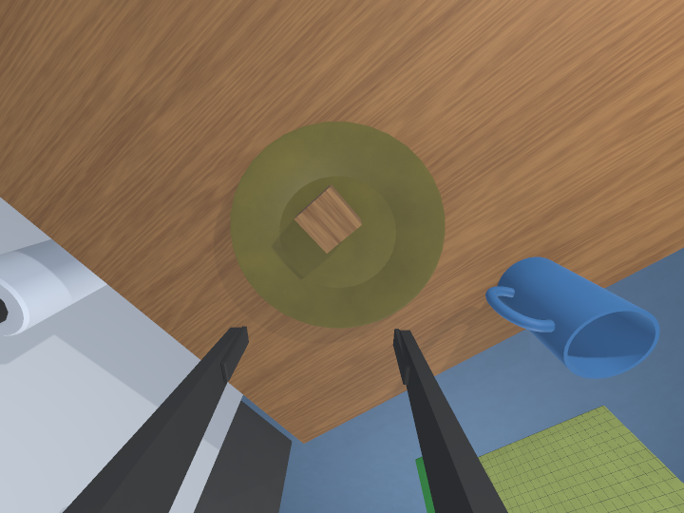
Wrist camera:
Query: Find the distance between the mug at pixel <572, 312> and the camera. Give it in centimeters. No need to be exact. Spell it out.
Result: twenty-one centimetres
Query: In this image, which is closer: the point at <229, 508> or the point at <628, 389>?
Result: the point at <229, 508>
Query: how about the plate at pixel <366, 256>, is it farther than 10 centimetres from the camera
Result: yes
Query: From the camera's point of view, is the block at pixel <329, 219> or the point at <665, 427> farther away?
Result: the point at <665, 427>
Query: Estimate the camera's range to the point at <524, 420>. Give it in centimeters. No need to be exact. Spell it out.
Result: one hundred twenty-eight centimetres
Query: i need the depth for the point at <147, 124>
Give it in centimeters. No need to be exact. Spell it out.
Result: twenty-four centimetres
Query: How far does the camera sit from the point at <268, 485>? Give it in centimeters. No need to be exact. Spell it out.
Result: one hundred eleven centimetres
